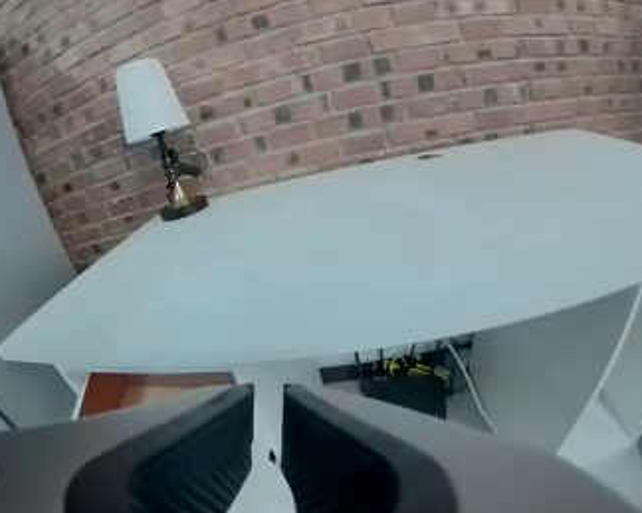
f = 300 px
Between the surface at <78, 203> and the surface at <18, 278>, what's closest to the camera?
The surface at <18, 278>.
Looking at this photo, is the surface at <470, 401> or the surface at <135, 98> farther from where the picture was taken?
The surface at <470, 401>.
In this picture, how far from the camera is the surface at <258, 264> (metres)?
About 0.362 meters.
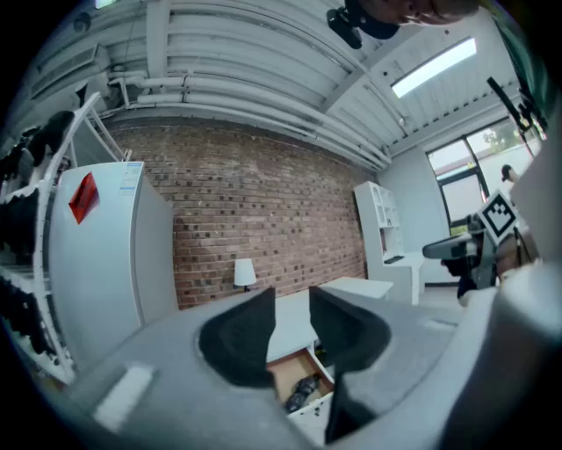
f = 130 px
Between the surface at <302, 214> and the surface at <189, 279>, what's closest to the camera?
The surface at <189, 279>.
Looking at this photo, is the surface at <178, 158> or the surface at <213, 126> farther from where the picture was taken?
The surface at <213, 126>.
In this picture, how far from the camera is the surface at <332, 229> (metres)?
About 1.514 meters.
